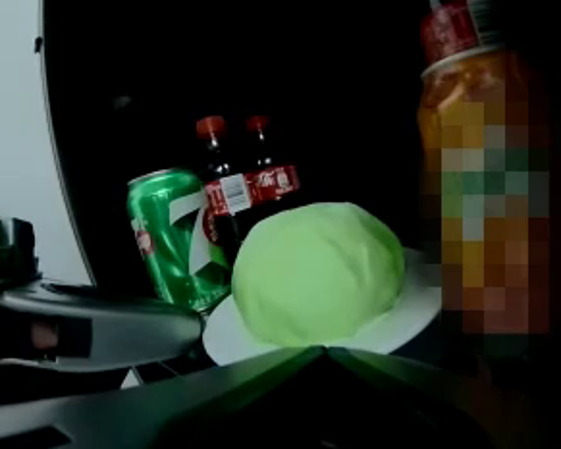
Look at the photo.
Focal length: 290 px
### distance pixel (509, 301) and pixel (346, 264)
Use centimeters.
I'd say 6.8 centimeters.

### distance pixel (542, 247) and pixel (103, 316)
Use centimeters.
I'd say 19.4 centimeters.

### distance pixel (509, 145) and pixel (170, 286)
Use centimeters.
I'd say 22.7 centimeters.

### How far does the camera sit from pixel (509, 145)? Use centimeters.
Roughly 7.6 centimeters.

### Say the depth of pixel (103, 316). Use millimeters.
The depth is 137 millimeters.

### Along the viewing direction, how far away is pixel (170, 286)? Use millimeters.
Estimated at 220 millimeters.

